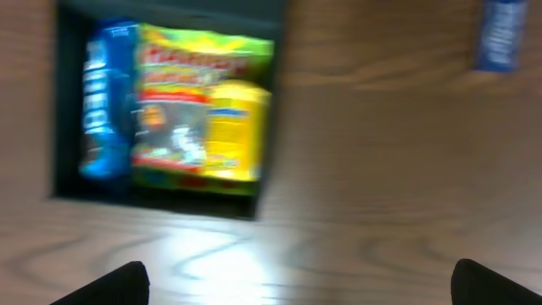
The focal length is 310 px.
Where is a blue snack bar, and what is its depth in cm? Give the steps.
Pixel: (109, 68)
Edge pixels: (106, 179), (112, 20)
Size in pixels = sqrt((112 - 106)^2 + (179 - 20)^2) = 159 px
True size ≈ 15.8 cm
Distance from the camera = focal length * true size / size in pixels = 310 * 15.8 / 159 = 30.8 cm
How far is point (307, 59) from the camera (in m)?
0.357
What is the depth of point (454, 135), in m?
0.380
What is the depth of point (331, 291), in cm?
40.4
